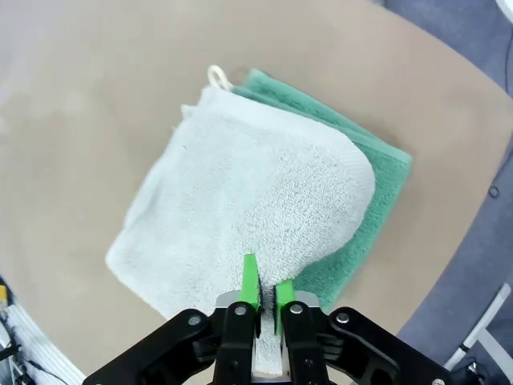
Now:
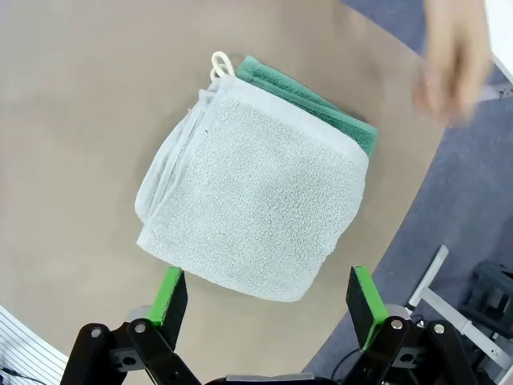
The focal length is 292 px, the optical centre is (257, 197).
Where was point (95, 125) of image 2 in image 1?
[103, 145]
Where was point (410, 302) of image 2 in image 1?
[465, 343]
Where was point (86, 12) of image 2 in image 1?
[101, 31]
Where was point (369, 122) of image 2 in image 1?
[403, 146]
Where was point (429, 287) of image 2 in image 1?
[486, 328]
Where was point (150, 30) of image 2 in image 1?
[156, 46]
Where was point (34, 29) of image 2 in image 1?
[57, 48]
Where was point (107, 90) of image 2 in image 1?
[114, 110]
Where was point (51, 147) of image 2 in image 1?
[66, 165]
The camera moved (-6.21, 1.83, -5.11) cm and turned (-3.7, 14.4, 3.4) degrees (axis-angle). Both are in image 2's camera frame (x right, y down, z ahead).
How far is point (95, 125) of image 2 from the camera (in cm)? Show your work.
Match in image 1: (103, 145)
Lens distortion: too large to triangulate
Estimated depth ≈ 29.1 cm
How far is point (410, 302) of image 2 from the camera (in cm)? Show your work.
Match in image 1: (465, 343)
Lens distortion: too large to triangulate
Estimated depth ≈ 125.3 cm
